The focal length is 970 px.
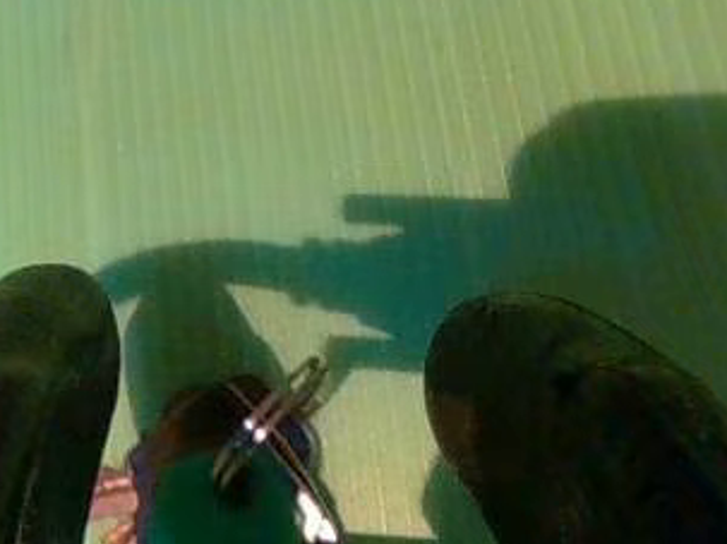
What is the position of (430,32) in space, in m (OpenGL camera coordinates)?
(0.008, 0.032, -0.130)

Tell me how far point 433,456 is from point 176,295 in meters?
0.039

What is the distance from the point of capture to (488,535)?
0.113 m

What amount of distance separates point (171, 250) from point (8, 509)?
6.8cm

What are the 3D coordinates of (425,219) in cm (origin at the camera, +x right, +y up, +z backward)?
(0.7, 0.7, -12.4)

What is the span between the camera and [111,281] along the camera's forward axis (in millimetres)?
130

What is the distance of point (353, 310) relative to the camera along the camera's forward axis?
122 millimetres

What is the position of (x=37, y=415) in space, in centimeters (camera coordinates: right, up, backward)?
(-2.5, -1.1, -7.1)

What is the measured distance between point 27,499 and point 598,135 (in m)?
0.083

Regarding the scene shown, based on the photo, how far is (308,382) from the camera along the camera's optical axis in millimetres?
120

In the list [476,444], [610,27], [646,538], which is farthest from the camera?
[610,27]

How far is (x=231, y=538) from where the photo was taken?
10.5cm

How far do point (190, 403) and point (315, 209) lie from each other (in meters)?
0.030

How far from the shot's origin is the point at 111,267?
0.427ft

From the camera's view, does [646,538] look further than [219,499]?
No

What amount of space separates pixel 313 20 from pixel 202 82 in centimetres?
1.8

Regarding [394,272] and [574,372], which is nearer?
[574,372]

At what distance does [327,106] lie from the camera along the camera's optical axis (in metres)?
0.130

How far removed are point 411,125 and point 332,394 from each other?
3.6 centimetres

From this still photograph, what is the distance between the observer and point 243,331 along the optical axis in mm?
124

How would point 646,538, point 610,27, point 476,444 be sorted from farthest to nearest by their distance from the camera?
point 610,27 → point 476,444 → point 646,538

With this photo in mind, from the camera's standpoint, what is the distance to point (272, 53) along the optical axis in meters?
0.134
